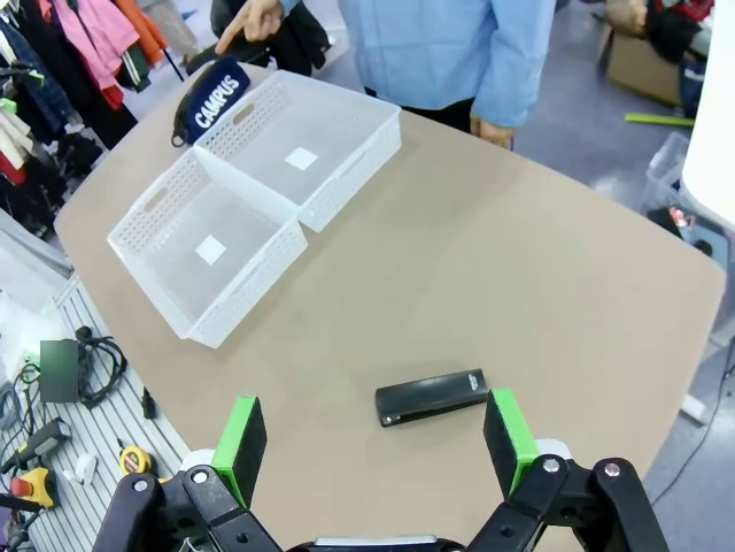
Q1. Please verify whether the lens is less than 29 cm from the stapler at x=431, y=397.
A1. Nope.

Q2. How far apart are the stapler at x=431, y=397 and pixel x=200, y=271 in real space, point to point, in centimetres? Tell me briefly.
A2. Around 39.8 cm.

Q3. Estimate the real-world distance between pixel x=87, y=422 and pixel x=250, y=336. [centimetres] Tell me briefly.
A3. Approximately 50.2 cm.

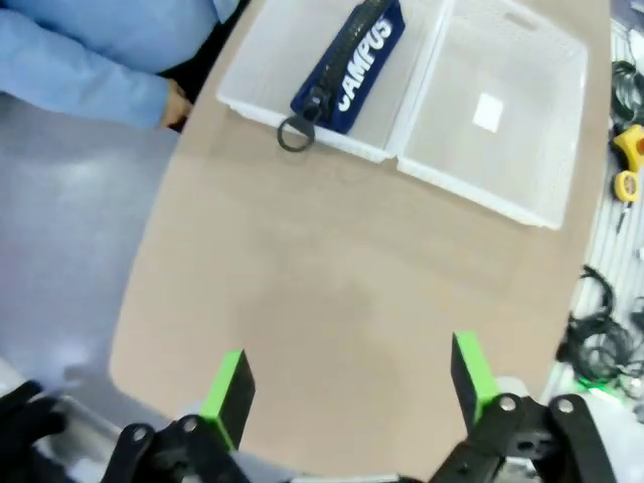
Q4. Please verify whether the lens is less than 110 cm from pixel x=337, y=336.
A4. Yep.

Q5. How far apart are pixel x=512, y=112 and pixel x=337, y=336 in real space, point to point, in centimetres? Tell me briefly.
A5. Around 39.1 cm.

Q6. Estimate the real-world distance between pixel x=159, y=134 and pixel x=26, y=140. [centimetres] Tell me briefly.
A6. Approximately 88.8 cm.

